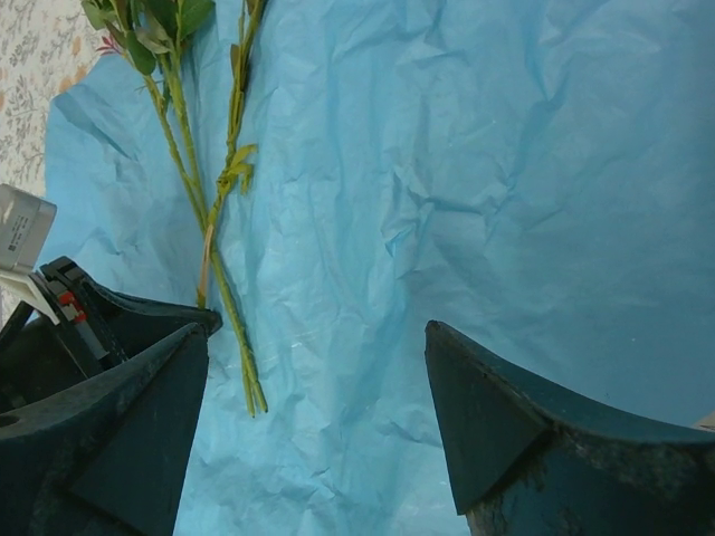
> quick q: the point at (364, 61) farther from cam than the point at (682, 395)?
yep
> Tell me: the point at (668, 286) or the point at (582, 410), which is nearer the camera?
The point at (582, 410).
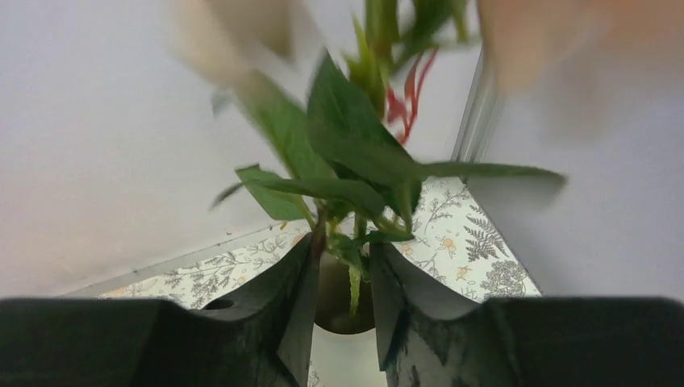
> quick q: the point at (243, 192) farther from cam than the point at (214, 371)?
yep
> Tell me: the point at (134, 178) or the point at (53, 126), which is nearer the camera?
The point at (53, 126).
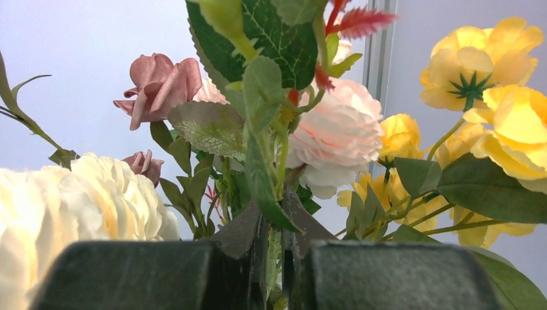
> quick q: the point at (418, 174) farther from cam than the point at (496, 139)?
yep
> Tell me: the point at (88, 261) or the point at (526, 238), which is nearer the camera?
The point at (88, 261).
